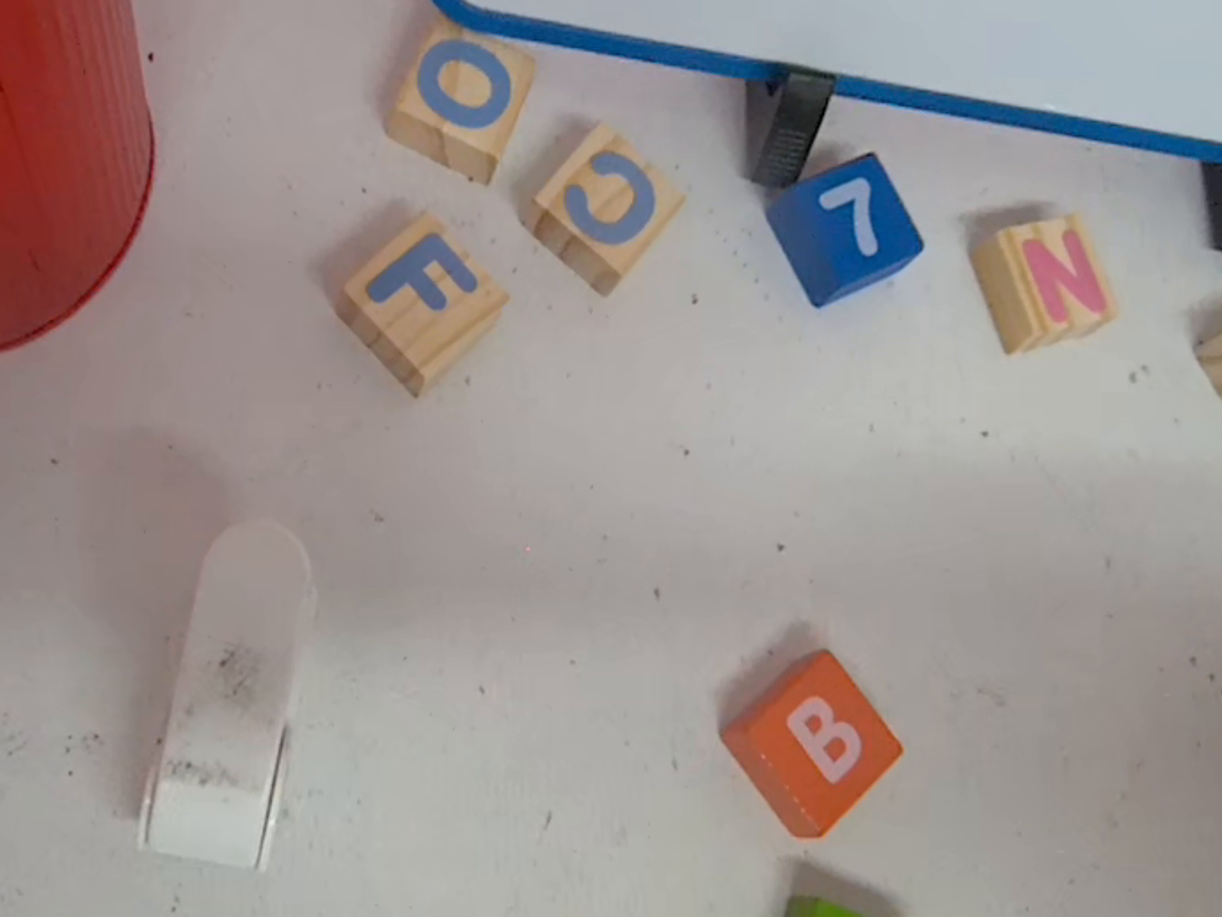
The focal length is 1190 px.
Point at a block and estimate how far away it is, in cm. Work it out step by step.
Position in the image: (812, 745)
Edge pixels: (770, 688), (856, 803)
Span in the image = sqrt((856 - 770)^2 + (803 - 688)^2) = 144 px
Physical span ≈ 3.2 cm
Distance = focal length * physical span / span in the image = 1190 * 3.2 / 144 = 26.4 cm
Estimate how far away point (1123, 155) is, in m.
0.36
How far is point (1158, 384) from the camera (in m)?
0.34
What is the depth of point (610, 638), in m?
0.29
